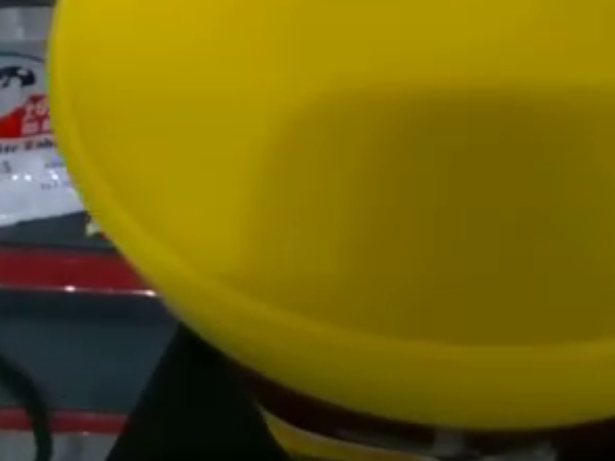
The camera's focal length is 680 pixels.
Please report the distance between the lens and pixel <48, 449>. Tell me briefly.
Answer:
Maybe 96.3 centimetres.
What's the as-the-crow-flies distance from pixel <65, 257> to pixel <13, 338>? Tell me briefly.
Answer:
Somewhere around 40.1 centimetres.
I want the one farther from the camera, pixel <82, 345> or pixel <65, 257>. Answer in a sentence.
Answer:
Pixel <82, 345> is the more distant one.
